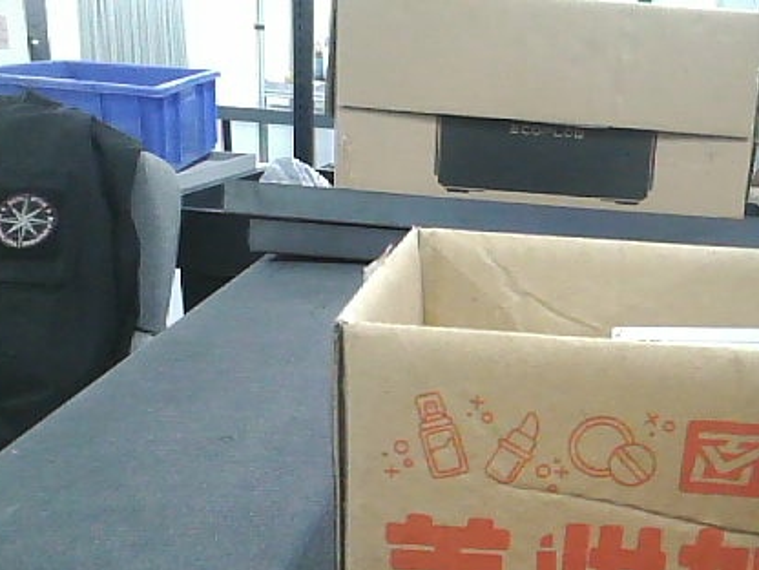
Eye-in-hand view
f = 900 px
For the dark rectangular panel, the width is 7cm.
Taking its longest dimension, the dark rectangular panel measures about 23cm.
Comparing the round white emblem with the dark grey matted tabletop, the object at greater depth is the round white emblem.
